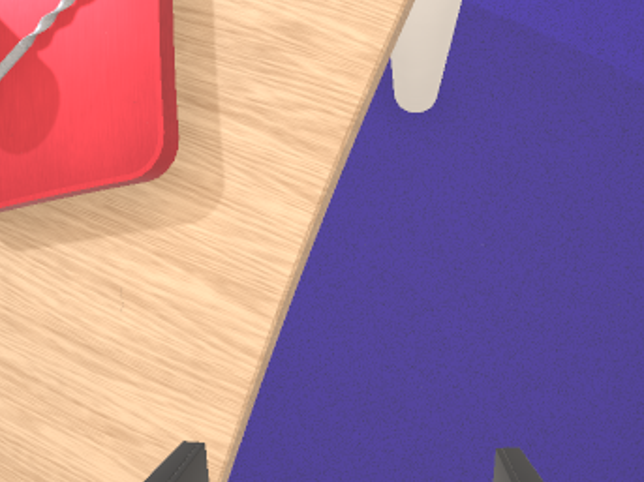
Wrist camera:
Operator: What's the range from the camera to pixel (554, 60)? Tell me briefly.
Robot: Looks like 1.104 m.
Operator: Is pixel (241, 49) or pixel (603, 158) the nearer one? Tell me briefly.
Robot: pixel (241, 49)
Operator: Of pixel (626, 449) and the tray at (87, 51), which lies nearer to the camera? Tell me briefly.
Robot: The tray at (87, 51), I think.
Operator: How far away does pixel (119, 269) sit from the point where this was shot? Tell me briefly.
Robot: Looks like 0.310 m.
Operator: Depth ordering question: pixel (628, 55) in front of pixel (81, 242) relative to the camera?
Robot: no
